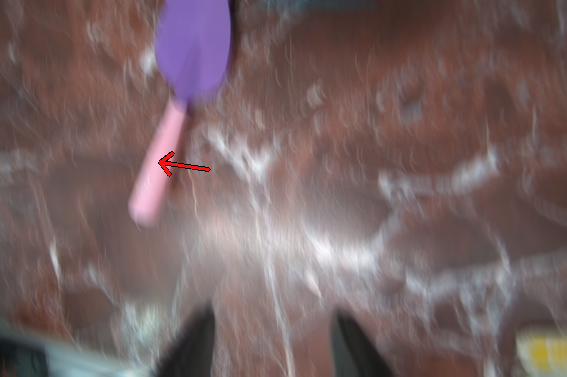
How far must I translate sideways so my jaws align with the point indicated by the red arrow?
10.1 cm left, more or less.
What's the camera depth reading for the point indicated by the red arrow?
Roughly 25.3 cm.
